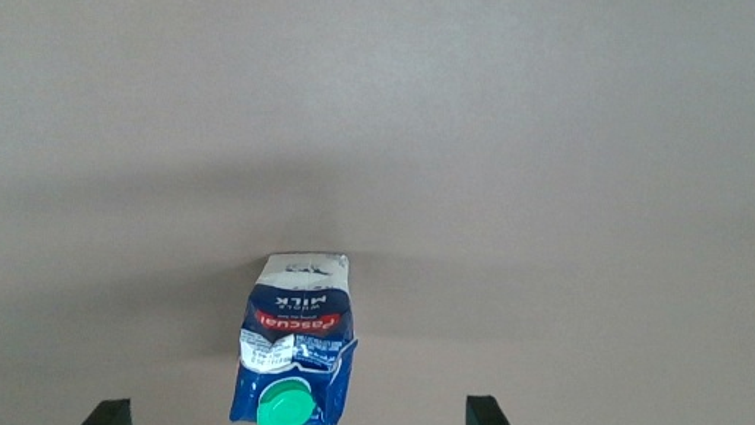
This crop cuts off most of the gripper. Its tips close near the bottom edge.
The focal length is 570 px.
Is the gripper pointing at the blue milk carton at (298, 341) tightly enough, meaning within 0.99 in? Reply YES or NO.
NO
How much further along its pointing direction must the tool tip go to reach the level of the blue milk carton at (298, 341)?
about 18.4 cm
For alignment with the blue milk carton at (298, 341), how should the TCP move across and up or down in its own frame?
left by 1.1 cm and down by 4.9 cm
